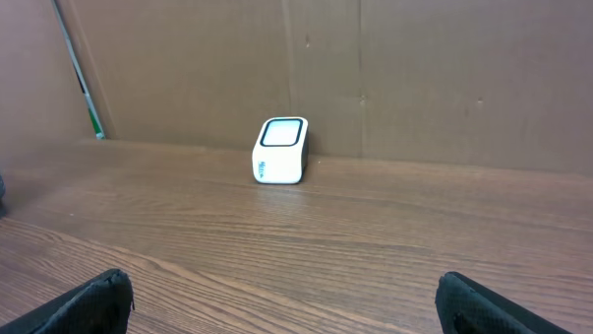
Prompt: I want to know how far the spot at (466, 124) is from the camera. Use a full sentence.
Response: From the lens, the spot at (466, 124) is about 544 millimeters away.

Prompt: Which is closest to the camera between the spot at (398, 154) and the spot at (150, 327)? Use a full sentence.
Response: Between the spot at (398, 154) and the spot at (150, 327), the one closer to the camera is the spot at (150, 327).

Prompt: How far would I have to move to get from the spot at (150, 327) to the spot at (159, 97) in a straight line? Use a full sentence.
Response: The real-world distance between the spot at (150, 327) and the spot at (159, 97) is approximately 653 millimeters.

